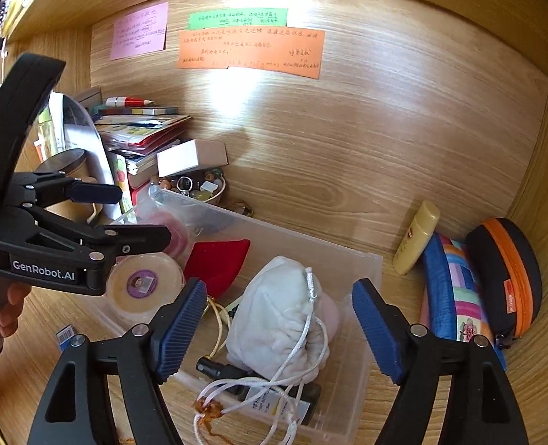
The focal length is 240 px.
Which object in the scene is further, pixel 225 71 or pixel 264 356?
pixel 225 71

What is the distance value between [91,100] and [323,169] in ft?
1.481

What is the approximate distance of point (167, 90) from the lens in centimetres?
30.4

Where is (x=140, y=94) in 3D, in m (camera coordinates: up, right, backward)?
(0.221, -0.232, -0.319)

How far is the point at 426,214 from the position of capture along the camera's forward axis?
0.778 feet

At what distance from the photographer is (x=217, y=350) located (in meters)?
0.186

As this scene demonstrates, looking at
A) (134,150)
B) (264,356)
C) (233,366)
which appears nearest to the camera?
(264,356)

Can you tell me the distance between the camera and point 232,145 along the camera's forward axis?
1.066ft

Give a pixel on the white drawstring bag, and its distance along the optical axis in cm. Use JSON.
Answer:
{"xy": [277, 313], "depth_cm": 13.5}

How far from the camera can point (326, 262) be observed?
22.3 cm

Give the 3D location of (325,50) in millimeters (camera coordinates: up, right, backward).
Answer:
(199, 58, -216)

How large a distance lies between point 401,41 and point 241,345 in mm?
330

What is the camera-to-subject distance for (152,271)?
17.0cm

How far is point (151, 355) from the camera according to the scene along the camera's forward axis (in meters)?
0.063

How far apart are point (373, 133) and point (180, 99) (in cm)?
28.0

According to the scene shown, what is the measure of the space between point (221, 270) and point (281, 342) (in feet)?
0.393

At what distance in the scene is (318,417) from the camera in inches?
5.70

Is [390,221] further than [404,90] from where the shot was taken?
Yes
